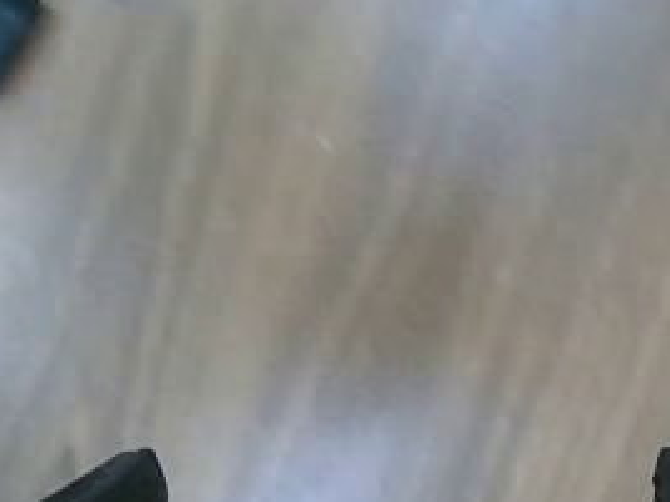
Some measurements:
<question>What is the depth value of pixel column 46, row 38 in inches? No need to be exact.</question>
<answer>8 inches</answer>
<question>So how far away from us is pixel column 99, row 41 in this picture in inches? No need to be exact.</question>
<answer>8 inches</answer>
<question>What distance separates pixel column 99, row 41 from pixel column 447, row 367 in inches? No need to be exact.</question>
<answer>4 inches</answer>
